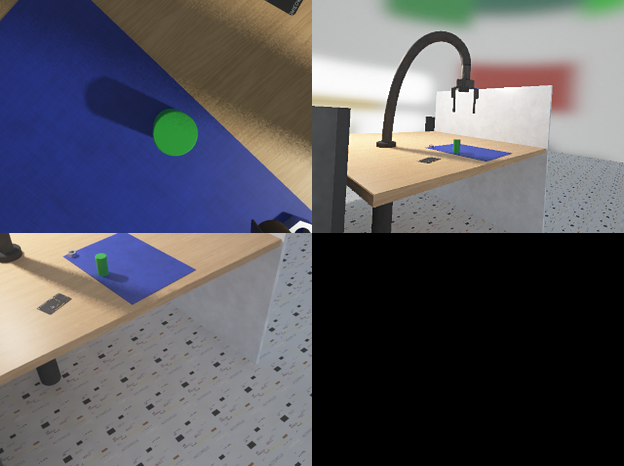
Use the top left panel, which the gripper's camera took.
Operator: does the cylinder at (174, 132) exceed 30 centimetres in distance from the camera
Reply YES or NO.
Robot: NO
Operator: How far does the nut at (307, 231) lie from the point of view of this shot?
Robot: 27.0 centimetres
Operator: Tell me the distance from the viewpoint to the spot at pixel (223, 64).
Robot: 27.0 centimetres
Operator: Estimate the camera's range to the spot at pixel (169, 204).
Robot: 27.7 centimetres
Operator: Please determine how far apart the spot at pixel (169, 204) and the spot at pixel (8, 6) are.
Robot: 23.8 centimetres
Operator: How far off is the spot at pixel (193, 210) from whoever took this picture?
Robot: 27.7 centimetres
